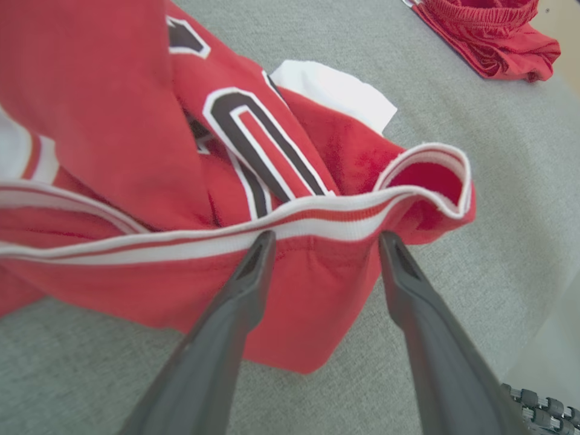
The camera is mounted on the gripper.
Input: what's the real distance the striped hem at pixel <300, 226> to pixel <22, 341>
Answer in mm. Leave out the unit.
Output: 104
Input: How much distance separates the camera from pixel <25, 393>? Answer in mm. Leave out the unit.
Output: 104
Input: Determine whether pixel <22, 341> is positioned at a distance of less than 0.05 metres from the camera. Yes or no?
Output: No.
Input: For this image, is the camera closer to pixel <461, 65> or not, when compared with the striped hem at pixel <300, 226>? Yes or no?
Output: No.
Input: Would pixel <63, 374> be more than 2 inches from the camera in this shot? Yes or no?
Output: Yes.
